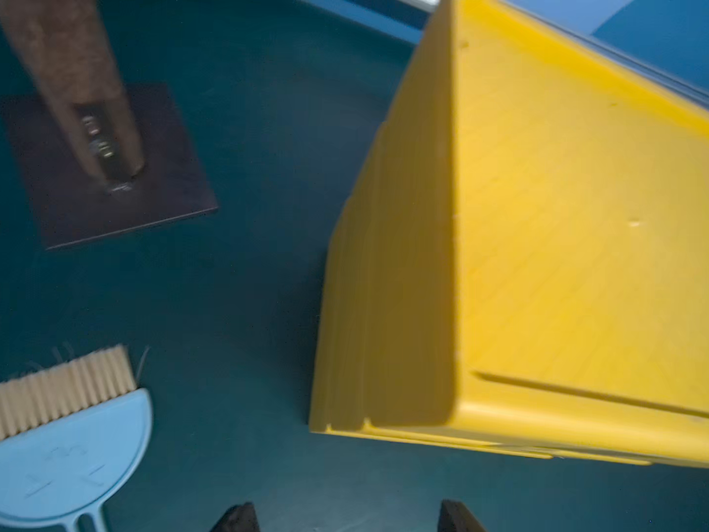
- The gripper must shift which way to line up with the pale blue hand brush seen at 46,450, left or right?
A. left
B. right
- A. left
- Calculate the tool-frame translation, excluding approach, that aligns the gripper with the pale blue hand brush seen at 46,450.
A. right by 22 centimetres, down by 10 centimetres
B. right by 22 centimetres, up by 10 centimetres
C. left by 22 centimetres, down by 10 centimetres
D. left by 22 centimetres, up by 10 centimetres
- C. left by 22 centimetres, down by 10 centimetres
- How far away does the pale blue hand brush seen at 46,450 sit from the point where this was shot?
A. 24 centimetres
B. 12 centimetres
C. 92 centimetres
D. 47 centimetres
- A. 24 centimetres
